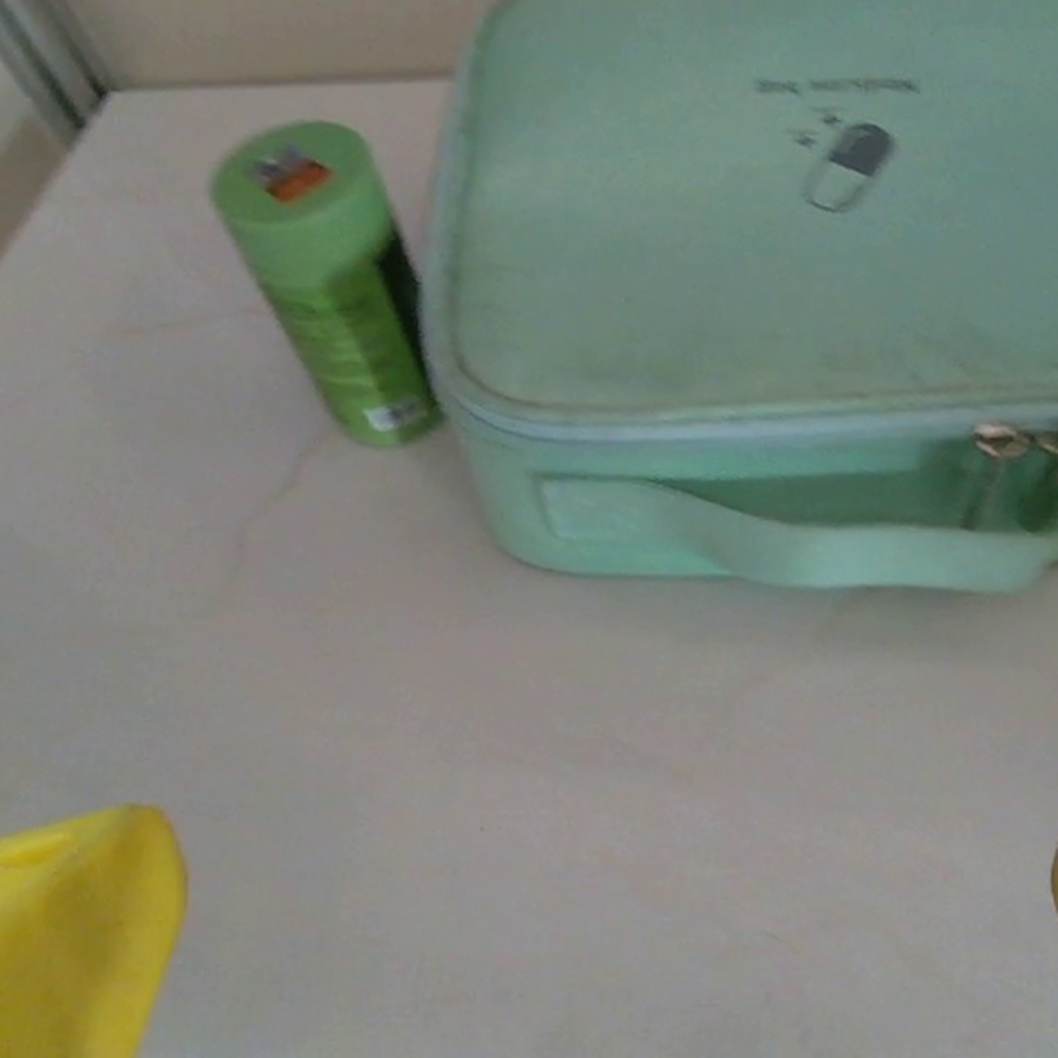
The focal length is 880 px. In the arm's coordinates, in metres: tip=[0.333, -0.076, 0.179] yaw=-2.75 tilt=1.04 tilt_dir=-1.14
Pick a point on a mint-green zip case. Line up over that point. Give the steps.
Mint-green zip case: at (870, 278)
Going straight down, the gripper lands at: (661, 999)
Offset right in the picture ≈ 0.066 m
Offset up in the picture ≈ 0.166 m
Picture right, in the arm's axes = (cos(yaw), sin(yaw)) = (cos(-2.75), sin(-2.75)) = (-0.924, -0.382)
Picture up, in the arm's axes = (-sin(yaw), cos(yaw)) = (0.382, -0.924)
Move = offset right · picture right + offset up · picture up = 0.066 · (-0.924, -0.382) + 0.166 · (0.382, -0.924) = (0.002, -0.179) m
Target = tip + move = (0.333, -0.076) + (0.002, -0.179) = (0.335, -0.255) m
Length of the move = √(0.002² + (-0.179)²) = 0.179 m
Lined up before the move (within 0.02 m)? 0.179 ≥ 0.02, so no
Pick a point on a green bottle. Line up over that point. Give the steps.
Green bottle: at (323, 278)
Going straight down, the gripper lands at: (661, 999)
Offset right in the picture ≈ -0.093 m
Offset up in the picture ≈ 0.187 m
Picture right, in the arm's axes = (cos(yaw), sin(yaw)) = (cos(-2.75), sin(-2.75)) = (-0.924, -0.382)
Picture up, in the arm's axes = (-sin(yaw), cos(yaw)) = (0.382, -0.924)
Move = offset right · picture right + offset up · picture up = -0.093 · (-0.924, -0.382) + 0.187 · (0.382, -0.924) = (0.157, -0.137) m
Target = tip + move = (0.333, -0.076) + (0.157, -0.137) = (0.490, -0.213) m
Length of the move = √(0.157² + (-0.137)²) = 0.208 m
Lined up before the move (within 0.02 m)? 0.208 ≥ 0.02, so no
